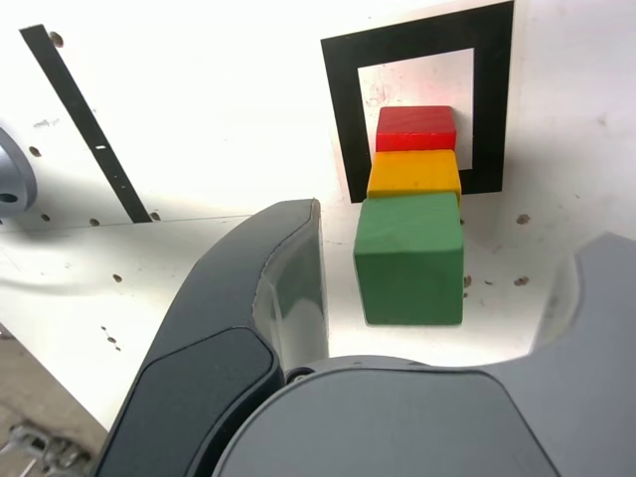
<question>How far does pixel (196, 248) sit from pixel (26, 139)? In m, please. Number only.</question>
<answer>0.153</answer>
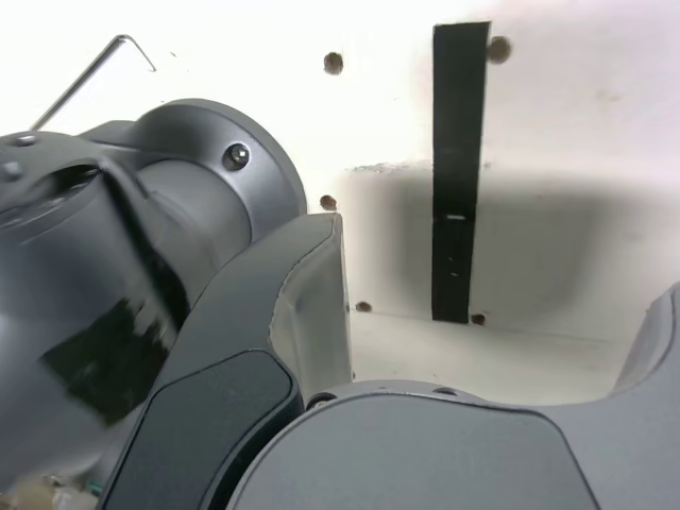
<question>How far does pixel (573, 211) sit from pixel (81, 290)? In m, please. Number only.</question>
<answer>0.190</answer>
